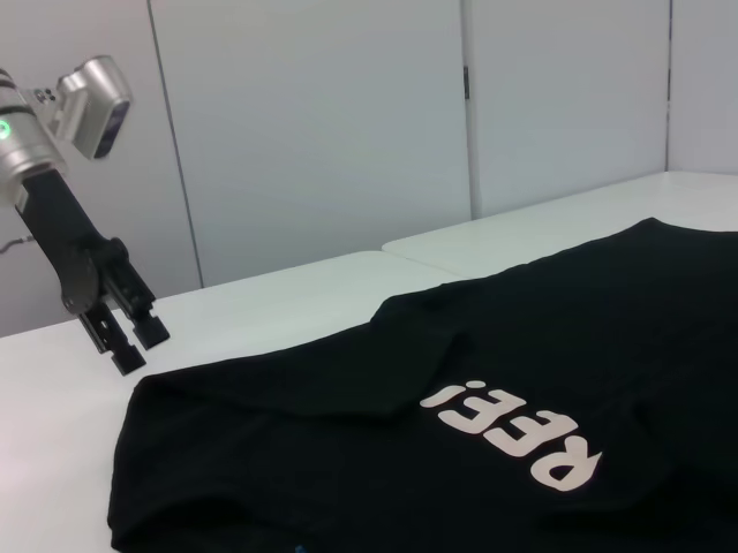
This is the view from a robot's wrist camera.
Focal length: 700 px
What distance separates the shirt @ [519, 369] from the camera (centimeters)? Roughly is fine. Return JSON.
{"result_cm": 52}
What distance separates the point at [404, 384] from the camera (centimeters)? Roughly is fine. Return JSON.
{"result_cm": 50}
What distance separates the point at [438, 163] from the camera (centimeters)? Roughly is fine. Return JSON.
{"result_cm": 99}
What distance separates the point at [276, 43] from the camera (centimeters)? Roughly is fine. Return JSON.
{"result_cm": 85}
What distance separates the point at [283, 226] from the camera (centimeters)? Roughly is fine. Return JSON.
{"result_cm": 91}
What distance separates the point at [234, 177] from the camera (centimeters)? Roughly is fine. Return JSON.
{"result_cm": 87}
